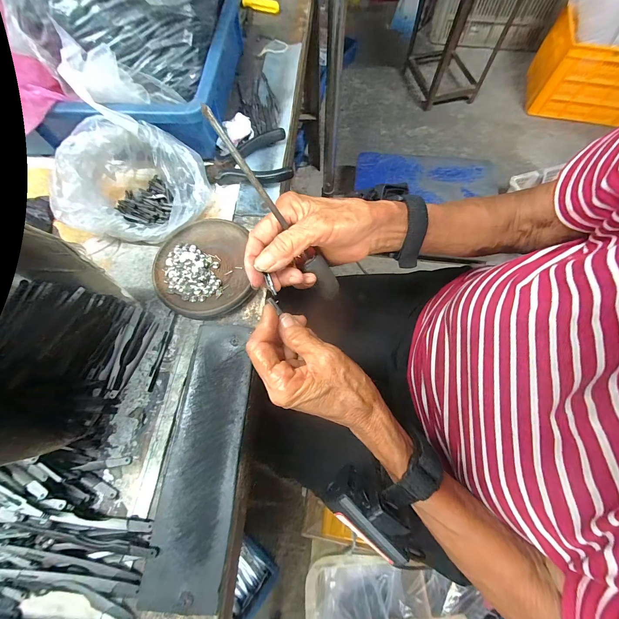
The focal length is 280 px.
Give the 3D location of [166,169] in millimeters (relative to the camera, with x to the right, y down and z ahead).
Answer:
(-163, -159, 324)

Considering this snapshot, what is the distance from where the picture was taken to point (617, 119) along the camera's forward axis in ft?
3.856

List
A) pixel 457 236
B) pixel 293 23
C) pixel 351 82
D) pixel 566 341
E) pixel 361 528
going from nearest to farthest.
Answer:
pixel 566 341 → pixel 361 528 → pixel 457 236 → pixel 293 23 → pixel 351 82

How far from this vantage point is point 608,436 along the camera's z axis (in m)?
0.162

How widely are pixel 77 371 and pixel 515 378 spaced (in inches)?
14.62

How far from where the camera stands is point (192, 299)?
29.4 cm

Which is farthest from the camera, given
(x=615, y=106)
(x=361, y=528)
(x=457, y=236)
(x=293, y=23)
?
(x=615, y=106)

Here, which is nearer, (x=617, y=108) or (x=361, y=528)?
(x=361, y=528)

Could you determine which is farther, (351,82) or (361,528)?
(351,82)

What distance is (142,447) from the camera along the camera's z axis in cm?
25.2

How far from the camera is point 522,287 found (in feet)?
0.764

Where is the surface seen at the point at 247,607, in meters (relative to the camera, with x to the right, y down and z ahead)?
(-0.143, 0.687, 0.655)

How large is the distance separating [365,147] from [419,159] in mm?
302

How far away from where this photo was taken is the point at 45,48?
1.036 ft

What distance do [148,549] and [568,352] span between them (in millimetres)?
335

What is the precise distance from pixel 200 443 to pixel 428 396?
0.737 feet

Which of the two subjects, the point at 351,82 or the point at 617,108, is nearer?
the point at 617,108

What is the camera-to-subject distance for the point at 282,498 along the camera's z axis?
797 millimetres

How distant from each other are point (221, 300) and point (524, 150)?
4.888ft

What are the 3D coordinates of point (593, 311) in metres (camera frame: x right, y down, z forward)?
(0.186, 0.001, 0.186)

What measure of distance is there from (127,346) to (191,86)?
1.064ft

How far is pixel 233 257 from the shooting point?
12.37 inches

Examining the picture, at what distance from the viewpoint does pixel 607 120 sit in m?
1.188
